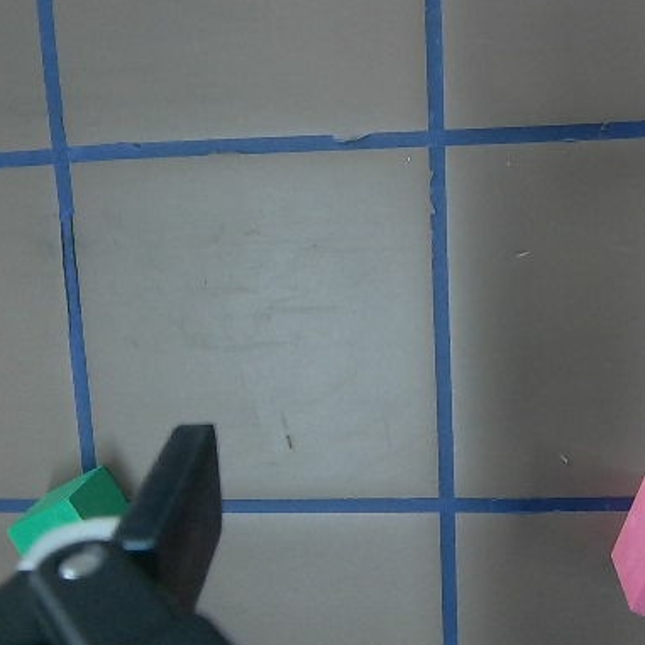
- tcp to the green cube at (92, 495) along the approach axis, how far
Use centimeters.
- It's 31.3 cm.
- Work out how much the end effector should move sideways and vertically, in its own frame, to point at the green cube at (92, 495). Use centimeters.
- Go 21.6 cm to the left and 19.1 cm down.
